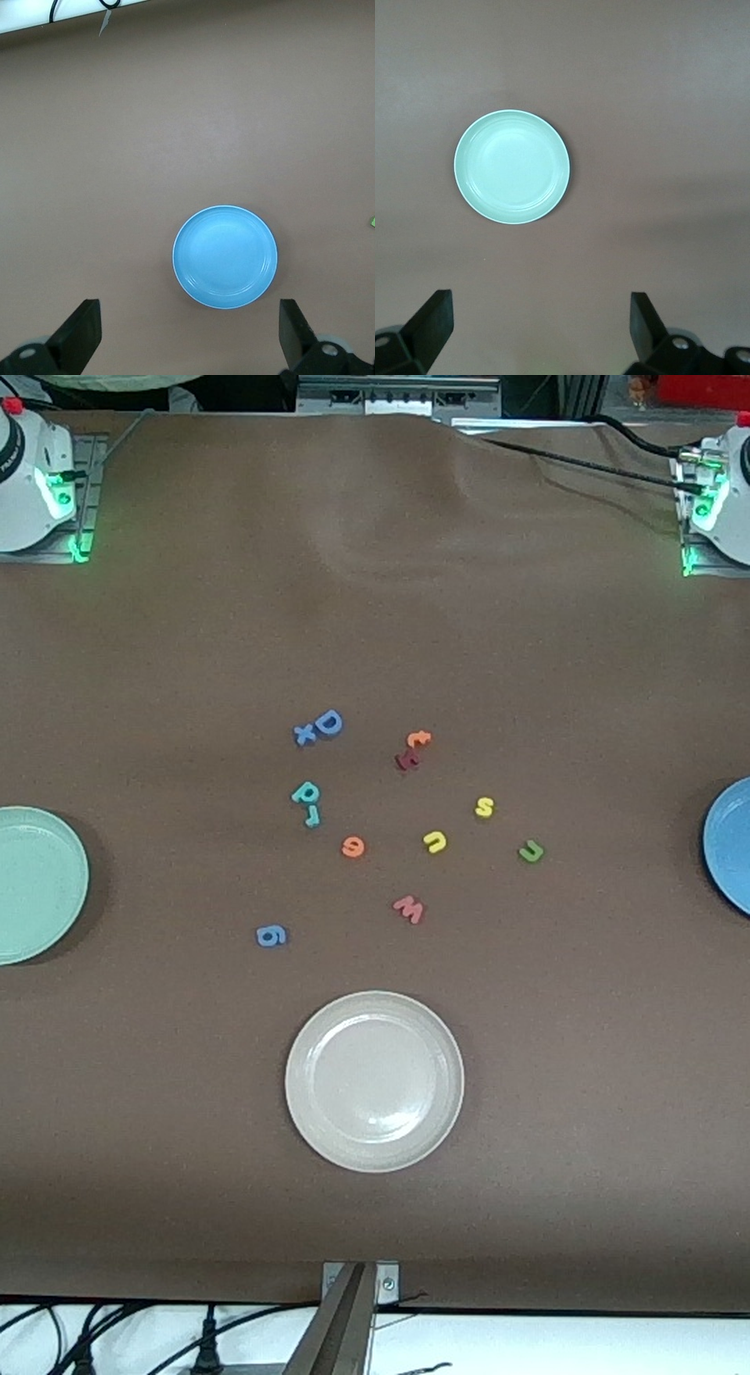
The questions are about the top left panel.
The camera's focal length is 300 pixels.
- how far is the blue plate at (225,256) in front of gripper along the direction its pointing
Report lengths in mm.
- About 415 mm along the axis.
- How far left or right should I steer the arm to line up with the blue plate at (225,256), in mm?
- It's 39 mm right.
